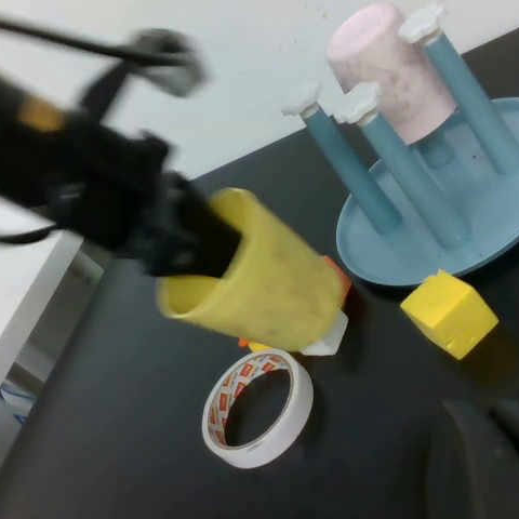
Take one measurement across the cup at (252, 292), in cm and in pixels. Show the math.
Actual size ≈ 7.2 cm
Endpoints: (226, 334), (292, 231)
Size in pixels = √((292 − 226)² + (334 − 231)²) = 122 px
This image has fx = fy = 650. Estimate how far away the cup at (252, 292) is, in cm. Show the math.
Depth = focal length × actual size ÷ size in pixels = 650 × 7.2 ÷ 122 = 38.4 cm
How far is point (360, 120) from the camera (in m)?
0.363
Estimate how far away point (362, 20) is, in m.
0.408
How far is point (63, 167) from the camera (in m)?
0.320
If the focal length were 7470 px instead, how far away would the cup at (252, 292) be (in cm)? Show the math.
Depth = focal length × actual size ÷ size in pixels = 7470 × 7.2 ÷ 122 = 440.9 cm
